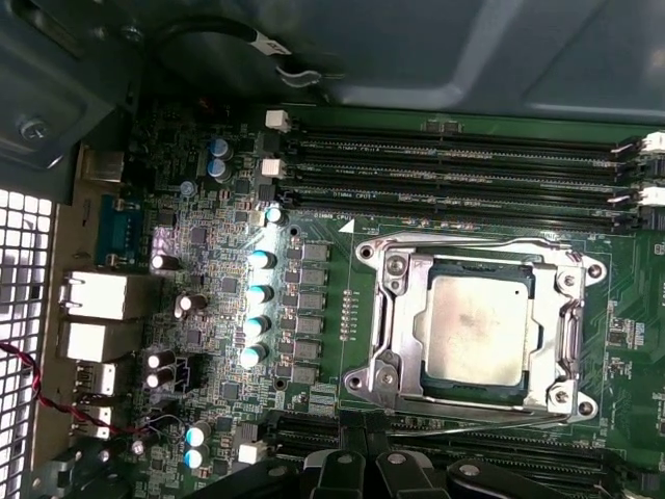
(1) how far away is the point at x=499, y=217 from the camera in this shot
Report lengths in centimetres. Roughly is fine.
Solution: 17
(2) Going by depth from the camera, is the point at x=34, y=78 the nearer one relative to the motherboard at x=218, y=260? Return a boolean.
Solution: True
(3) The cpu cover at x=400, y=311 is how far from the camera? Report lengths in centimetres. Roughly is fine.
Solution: 17
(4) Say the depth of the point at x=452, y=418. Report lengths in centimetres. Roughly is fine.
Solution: 17
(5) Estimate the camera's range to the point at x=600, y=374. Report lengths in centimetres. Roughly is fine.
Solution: 17
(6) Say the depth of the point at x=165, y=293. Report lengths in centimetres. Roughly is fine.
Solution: 18
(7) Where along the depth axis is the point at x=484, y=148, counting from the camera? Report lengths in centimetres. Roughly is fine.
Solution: 17
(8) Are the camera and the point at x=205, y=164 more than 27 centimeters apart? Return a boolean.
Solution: False
